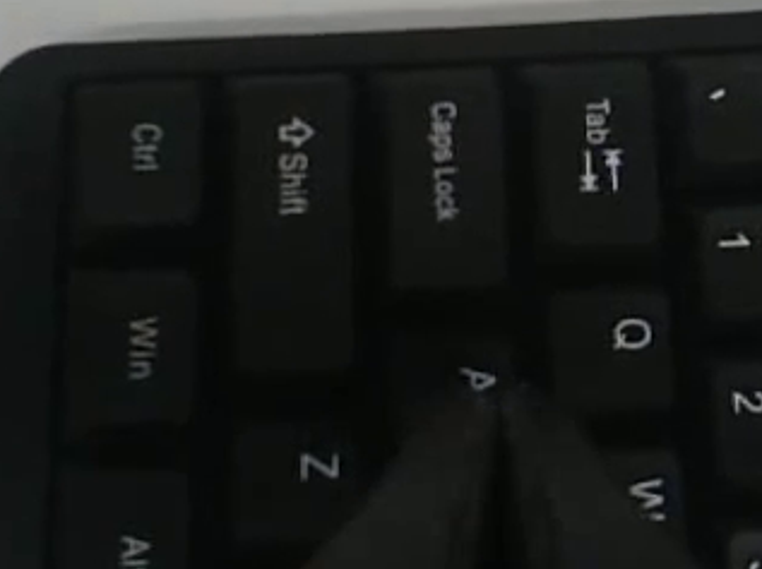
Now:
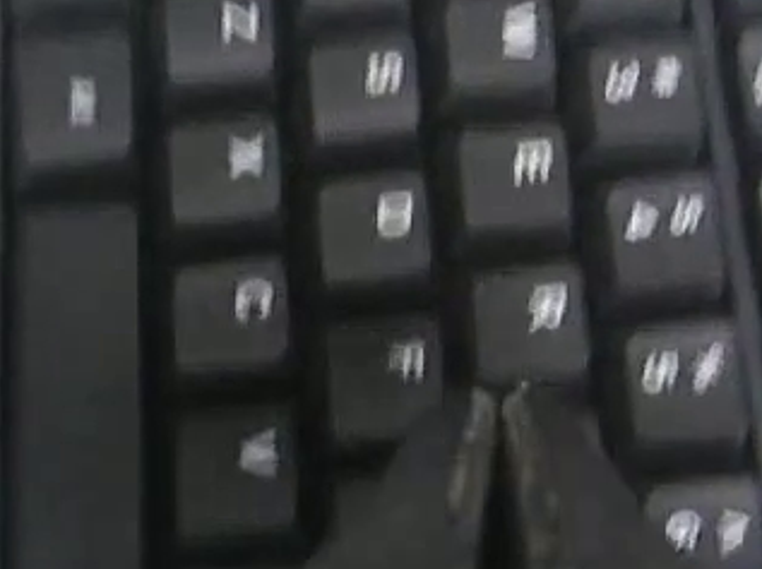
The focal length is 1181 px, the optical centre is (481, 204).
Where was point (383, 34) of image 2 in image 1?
hidden
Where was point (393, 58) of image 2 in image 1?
hidden
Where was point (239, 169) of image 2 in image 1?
out of view
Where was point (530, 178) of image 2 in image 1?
out of view
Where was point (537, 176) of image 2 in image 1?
out of view
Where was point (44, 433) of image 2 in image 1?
out of view
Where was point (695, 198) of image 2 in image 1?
out of view
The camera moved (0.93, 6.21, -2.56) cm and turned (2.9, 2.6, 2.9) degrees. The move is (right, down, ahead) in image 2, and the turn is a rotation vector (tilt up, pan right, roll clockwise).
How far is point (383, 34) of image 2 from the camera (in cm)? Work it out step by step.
Same point in image 1: hidden, so can't triangulate
Depth ~ 16.0 cm
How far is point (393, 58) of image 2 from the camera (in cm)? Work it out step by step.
Same point in image 1: hidden, so can't triangulate
Depth ~ 15.8 cm
